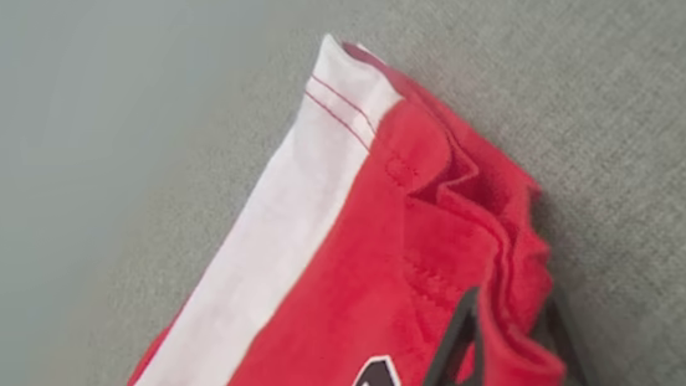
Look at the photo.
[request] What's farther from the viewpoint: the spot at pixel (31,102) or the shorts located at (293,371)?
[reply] The spot at pixel (31,102).
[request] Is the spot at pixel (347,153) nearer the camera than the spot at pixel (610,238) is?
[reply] No.
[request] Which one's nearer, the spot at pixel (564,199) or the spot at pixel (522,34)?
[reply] The spot at pixel (564,199).
